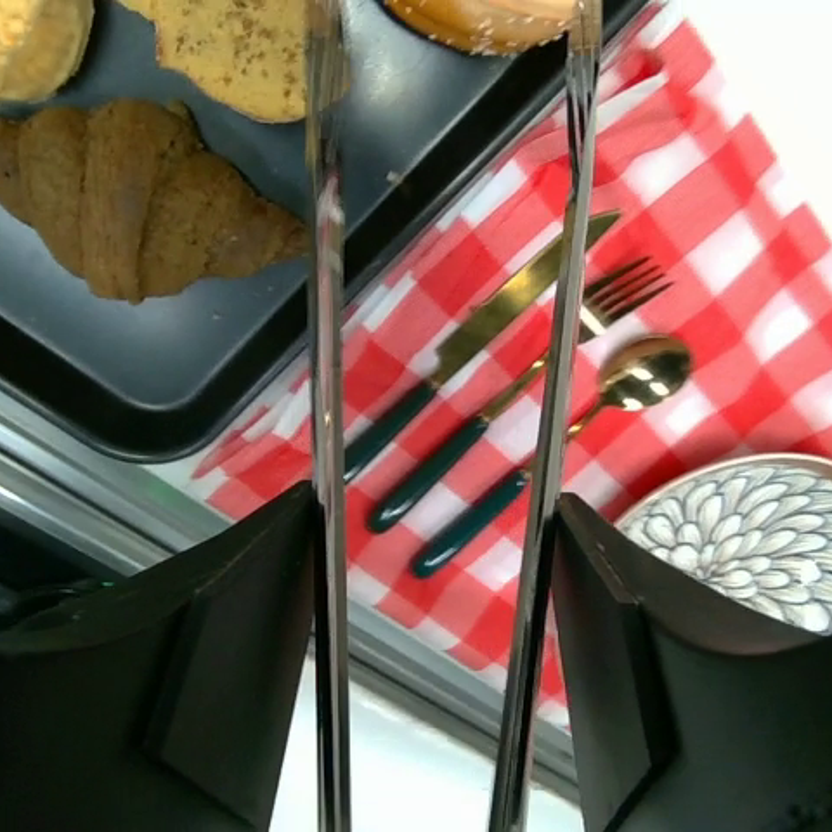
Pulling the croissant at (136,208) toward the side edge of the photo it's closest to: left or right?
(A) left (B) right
A
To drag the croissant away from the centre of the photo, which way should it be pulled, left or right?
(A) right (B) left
B
